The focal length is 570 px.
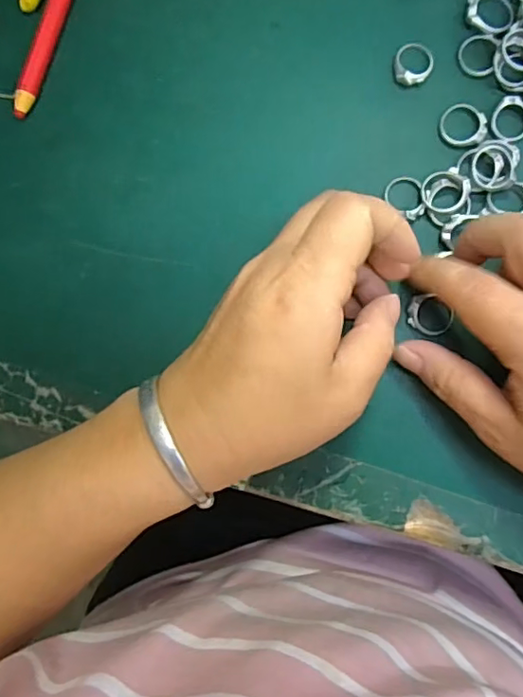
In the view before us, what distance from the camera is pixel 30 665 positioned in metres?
0.203

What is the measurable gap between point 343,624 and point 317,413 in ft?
0.321

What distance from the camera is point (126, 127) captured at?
0.915 feet

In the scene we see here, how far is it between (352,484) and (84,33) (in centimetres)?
25.2

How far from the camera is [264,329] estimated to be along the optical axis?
0.192 metres

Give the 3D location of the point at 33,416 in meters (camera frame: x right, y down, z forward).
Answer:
(-0.106, 0.032, 0.276)

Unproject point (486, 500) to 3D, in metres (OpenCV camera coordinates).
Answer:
(0.105, 0.071, 0.256)

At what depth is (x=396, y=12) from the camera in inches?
10.63

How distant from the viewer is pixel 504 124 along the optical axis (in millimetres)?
262

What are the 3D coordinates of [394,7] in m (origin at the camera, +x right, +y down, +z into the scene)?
(0.065, -0.167, 0.270)

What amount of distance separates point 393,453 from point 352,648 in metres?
0.084

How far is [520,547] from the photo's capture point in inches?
9.96

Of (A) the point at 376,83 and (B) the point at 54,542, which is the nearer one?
(B) the point at 54,542

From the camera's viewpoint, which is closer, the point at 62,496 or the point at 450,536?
the point at 62,496

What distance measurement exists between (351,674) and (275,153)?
0.225m

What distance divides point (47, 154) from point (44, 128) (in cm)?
1.3

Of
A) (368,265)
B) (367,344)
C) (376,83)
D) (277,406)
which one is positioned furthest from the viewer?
(376,83)

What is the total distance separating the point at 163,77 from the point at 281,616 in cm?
25.2

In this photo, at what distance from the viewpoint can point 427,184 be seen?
26.1cm

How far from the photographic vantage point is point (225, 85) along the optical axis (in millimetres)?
276

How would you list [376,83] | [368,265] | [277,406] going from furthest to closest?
[376,83], [368,265], [277,406]

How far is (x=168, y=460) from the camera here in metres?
0.203

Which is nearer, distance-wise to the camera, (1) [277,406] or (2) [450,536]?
(1) [277,406]
